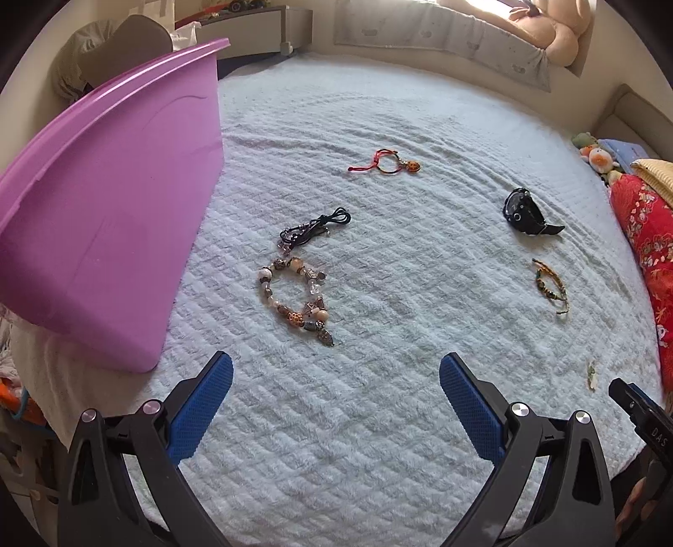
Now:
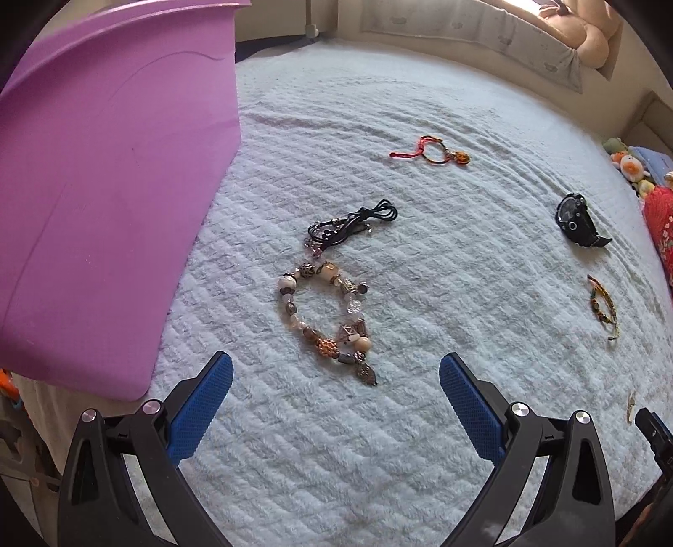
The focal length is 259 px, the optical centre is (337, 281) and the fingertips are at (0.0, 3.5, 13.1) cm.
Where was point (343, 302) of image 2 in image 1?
[307, 286]
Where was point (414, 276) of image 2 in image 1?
[362, 265]
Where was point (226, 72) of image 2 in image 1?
[211, 107]
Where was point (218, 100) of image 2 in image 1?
[205, 130]
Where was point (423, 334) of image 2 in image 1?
[369, 307]
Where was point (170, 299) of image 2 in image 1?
[175, 292]
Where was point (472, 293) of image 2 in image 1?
[412, 276]
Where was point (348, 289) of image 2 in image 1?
[311, 276]
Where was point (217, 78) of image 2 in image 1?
[204, 113]
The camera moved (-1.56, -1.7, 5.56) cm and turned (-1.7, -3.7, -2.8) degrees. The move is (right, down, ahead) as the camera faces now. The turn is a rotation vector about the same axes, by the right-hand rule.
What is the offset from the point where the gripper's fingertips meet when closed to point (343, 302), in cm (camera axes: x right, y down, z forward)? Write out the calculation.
Match in image 1: (307, 286)
Lens distortion: small
Corrected for the turn = (307, 286) rotated by (1.7, 3.7, 2.8) degrees = (324, 277)
Disparity in y = 277 - 302 = -25 px
Pixels from centre = 277 - 281 = -4 px
Depth = (focal length * move down - pixels from centre * move ahead) / disparity = (259 * (-1.7) - (-4) * 5.56) / (-25) = (-440.3 - (-22.24)) / (-25) = -418.06 / (-25) = 16.7 cm
Right of the camera = (x - centre x) * depth / focal length = (343 - 337) * 16.7 / 259 = 0.4 cm
Down from the camera = (y - centre y) * depth / focal length = (302 - 281) * 16.7 / 259 = 1.4 cm
Offset = (right, down, depth) - fingertips = (0.4, 1.4, 16.7) - (0.0, 3.5, 13.1) = (0.4, -2.1, 3.6) cm
Between the fingers? no
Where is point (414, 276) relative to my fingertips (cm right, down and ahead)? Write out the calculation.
Match in image 1: (362, 265)
Lens distortion: too large to triangulate
Depth ≈ 18.0 cm
Right of the camera ≈ 5.6 cm
Down from the camera ≈ -0.4 cm
Offset = (right, down, depth) - fingertips = (5.6, -0.4, 18.0) - (0.0, 3.5, 13.1) = (5.6, -3.9, 4.9) cm
Between the fingers? no
